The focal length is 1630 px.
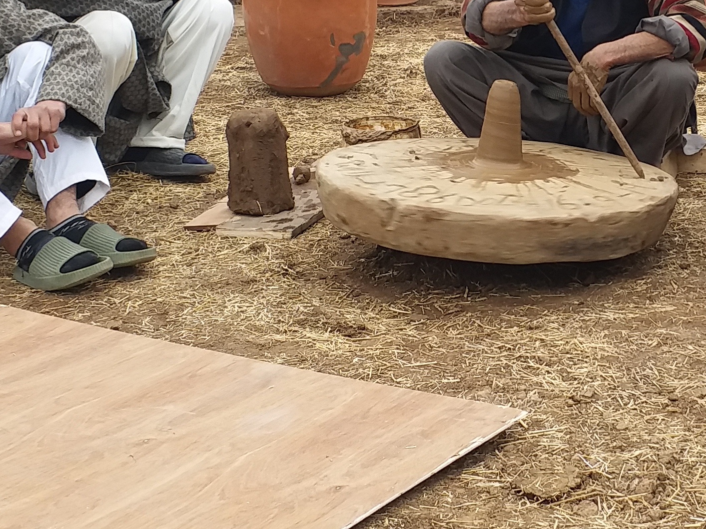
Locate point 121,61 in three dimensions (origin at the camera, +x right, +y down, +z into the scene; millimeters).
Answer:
(-650, -583, 4754)

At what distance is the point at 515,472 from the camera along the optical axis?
290 cm

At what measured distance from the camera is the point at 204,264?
13.8 ft

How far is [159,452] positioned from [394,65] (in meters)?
3.89

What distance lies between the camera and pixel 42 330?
12.1 feet

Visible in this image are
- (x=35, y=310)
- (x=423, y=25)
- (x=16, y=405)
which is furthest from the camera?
(x=423, y=25)

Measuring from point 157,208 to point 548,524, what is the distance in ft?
7.51

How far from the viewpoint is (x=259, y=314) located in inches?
151

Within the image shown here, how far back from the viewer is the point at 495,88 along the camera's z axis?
3.95 meters

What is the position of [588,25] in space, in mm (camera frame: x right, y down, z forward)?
(625, -638, 4286)

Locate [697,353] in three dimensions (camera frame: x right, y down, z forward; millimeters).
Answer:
(727, 190, 3413)

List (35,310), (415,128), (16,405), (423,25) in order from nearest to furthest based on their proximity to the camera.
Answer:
(16,405) < (35,310) < (415,128) < (423,25)

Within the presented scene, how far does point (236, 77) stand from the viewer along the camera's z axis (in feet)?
21.2

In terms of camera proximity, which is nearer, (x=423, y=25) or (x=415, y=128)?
(x=415, y=128)

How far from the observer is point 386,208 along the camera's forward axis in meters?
3.70

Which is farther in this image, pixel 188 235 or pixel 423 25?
pixel 423 25

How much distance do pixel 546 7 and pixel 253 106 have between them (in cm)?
190

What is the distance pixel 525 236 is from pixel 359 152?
2.30 ft

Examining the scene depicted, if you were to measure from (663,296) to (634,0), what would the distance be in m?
0.90

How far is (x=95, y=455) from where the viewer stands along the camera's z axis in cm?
302

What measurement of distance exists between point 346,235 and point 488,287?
59 centimetres

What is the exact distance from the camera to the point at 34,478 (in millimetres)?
2933

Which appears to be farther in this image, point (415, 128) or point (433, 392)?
point (415, 128)
